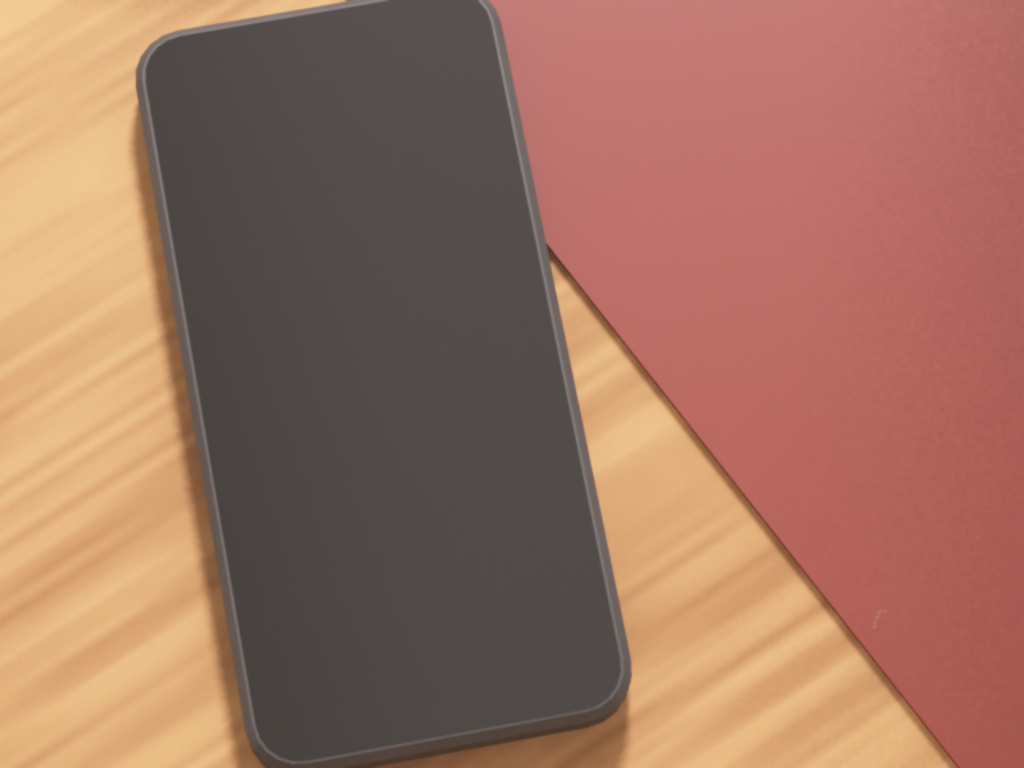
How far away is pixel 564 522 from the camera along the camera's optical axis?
0.65 m

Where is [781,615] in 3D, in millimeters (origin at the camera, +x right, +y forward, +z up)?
(49, 653, -42)

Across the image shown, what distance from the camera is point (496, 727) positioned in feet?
2.09

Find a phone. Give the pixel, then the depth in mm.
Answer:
(379, 384), 655 mm

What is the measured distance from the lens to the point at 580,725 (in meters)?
0.64

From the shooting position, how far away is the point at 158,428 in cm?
66.2

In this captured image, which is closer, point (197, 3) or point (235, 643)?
point (235, 643)

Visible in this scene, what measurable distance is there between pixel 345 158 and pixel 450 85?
2.4 cm

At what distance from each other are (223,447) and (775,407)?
0.10 meters

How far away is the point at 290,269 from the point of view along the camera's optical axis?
0.66 meters

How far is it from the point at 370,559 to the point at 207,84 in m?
0.10

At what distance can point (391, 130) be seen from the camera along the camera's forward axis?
670mm

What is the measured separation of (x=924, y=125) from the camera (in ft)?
2.23

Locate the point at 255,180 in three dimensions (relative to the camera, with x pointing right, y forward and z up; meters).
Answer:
(-0.047, 0.667, 0.037)

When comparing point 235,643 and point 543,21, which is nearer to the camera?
point 235,643

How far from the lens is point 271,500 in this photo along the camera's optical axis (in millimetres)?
648

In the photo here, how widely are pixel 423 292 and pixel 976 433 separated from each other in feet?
0.34
